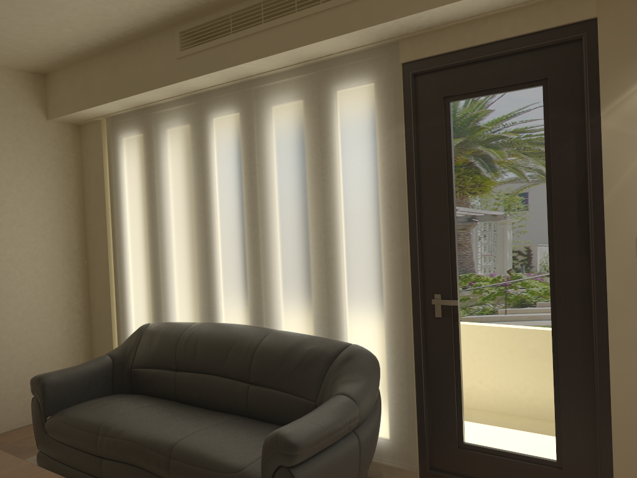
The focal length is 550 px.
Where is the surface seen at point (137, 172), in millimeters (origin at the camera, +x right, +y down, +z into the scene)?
(-1504, -551, 4592)

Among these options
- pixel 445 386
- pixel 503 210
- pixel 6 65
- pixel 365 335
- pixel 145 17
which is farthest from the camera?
pixel 6 65

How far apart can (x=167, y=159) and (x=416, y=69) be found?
2181 mm

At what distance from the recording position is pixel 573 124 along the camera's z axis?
2664mm

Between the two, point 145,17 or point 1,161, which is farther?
point 1,161

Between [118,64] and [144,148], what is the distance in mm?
675

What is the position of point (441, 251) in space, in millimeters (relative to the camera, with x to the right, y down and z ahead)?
(688, 71, 3090)

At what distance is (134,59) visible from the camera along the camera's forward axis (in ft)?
13.5

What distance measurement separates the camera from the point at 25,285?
4664 mm

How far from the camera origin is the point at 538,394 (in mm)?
2845

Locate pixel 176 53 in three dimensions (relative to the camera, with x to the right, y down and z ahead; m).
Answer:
(-0.98, -1.28, 3.81)

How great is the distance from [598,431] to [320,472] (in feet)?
4.39

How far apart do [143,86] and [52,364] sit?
257cm

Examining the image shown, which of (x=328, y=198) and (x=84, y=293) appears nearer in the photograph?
(x=328, y=198)

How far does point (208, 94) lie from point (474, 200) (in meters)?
2.15

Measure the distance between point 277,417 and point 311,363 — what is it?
1.24ft

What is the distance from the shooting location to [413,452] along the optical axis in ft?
10.5

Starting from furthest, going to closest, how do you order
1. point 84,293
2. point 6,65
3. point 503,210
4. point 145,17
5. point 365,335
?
point 84,293 > point 6,65 > point 145,17 > point 365,335 > point 503,210

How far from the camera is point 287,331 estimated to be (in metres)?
3.46

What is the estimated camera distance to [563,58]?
8.79 ft

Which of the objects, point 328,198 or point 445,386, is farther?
point 328,198

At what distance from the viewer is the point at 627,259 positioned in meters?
2.53

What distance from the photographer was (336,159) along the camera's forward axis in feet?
11.2
